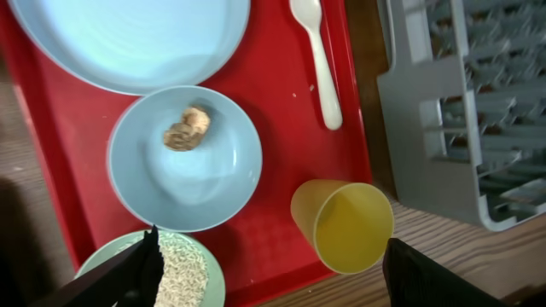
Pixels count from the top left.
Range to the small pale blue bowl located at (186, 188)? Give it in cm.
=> It's about 26.1 centimetres away.
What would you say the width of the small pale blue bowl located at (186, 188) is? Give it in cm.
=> About 12.3 centimetres across.
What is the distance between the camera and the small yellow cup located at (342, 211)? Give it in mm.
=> Depth: 277 millimetres.
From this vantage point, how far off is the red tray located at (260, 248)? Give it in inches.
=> Its depth is about 11.6 inches.
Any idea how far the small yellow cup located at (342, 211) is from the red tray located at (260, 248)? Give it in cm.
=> Close to 9.5 centimetres.
